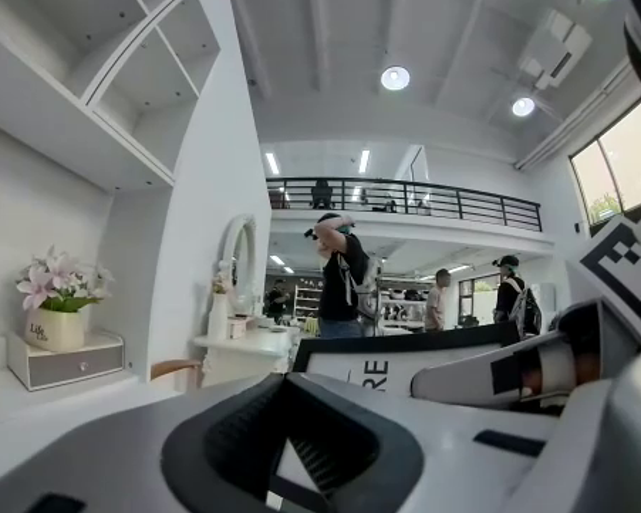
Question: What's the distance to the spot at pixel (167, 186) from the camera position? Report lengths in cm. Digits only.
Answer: 44.2

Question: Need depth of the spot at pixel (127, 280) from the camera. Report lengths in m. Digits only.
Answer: 0.393

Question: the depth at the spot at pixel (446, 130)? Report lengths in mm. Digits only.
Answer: 4304

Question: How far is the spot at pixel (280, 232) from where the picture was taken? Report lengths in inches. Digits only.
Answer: 165.2

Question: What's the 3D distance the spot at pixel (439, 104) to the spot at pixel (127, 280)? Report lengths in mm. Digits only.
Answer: 5739

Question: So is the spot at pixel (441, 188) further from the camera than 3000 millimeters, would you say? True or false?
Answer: true

